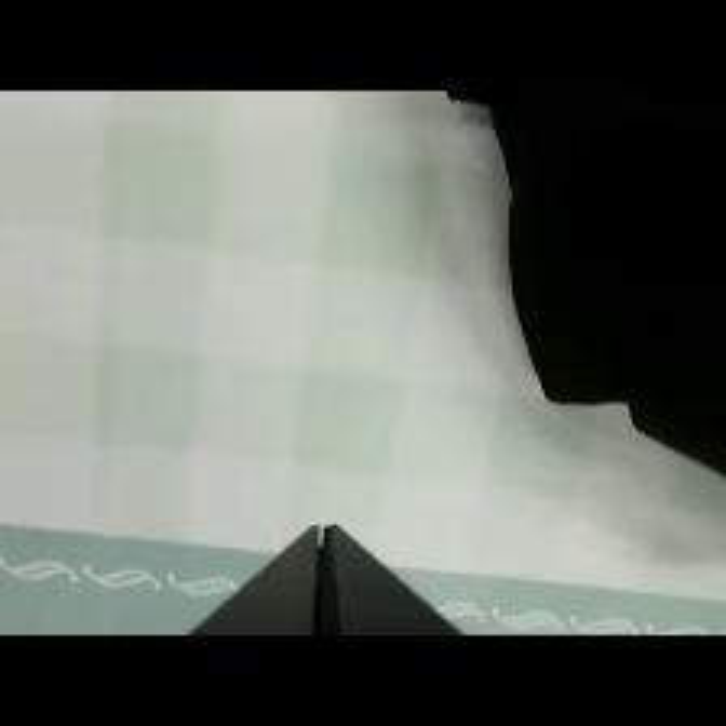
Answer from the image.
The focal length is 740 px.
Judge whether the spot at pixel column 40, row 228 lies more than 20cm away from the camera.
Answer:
Yep.
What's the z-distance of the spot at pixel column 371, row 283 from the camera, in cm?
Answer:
29.2cm.
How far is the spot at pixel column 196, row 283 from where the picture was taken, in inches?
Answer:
11.4in.
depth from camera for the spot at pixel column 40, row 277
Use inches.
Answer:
11.2in.
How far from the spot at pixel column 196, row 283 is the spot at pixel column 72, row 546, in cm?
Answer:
12.8cm.
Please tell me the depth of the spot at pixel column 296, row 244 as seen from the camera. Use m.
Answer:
0.286m.
